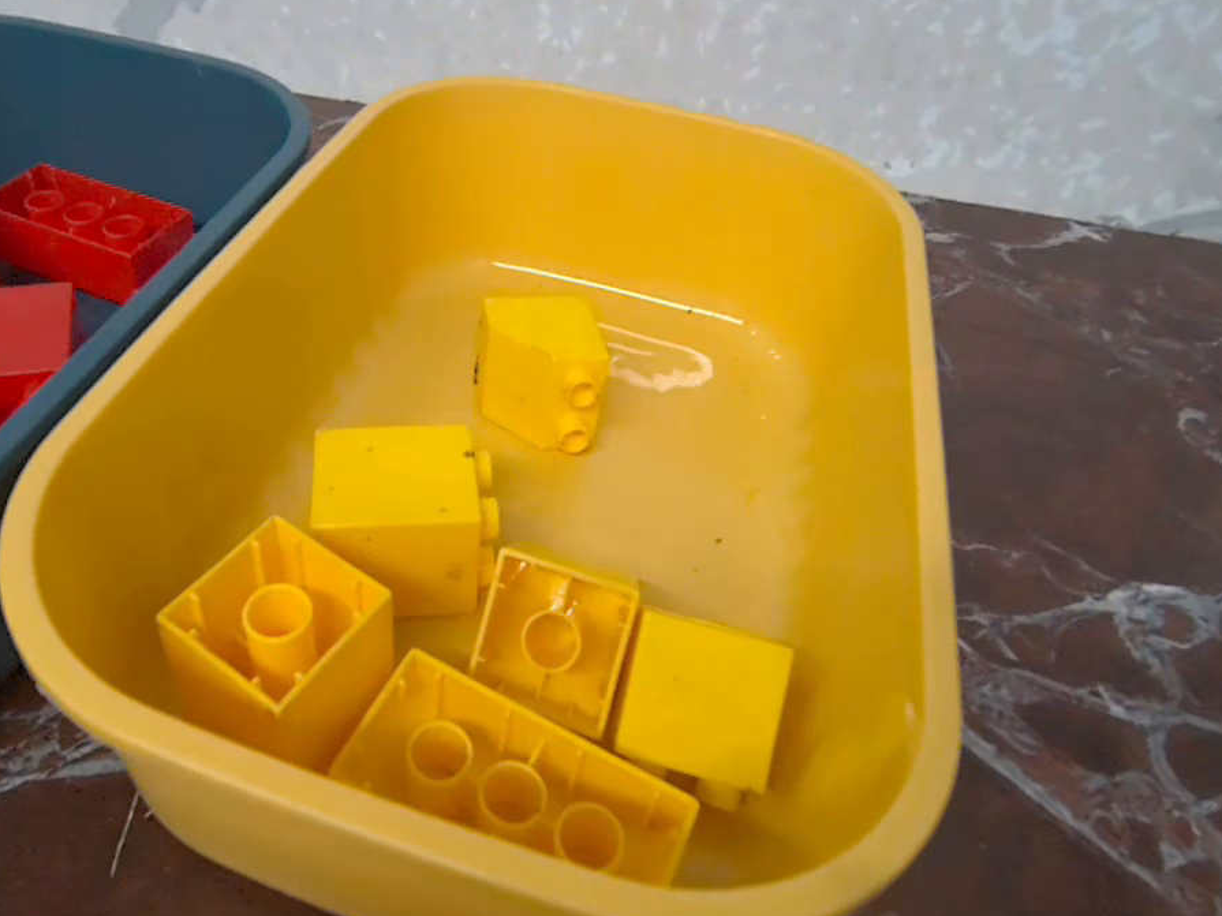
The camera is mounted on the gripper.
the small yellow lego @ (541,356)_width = 4 centimetres.
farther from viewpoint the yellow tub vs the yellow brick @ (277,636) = The yellow tub.
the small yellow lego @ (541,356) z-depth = 25 centimetres.
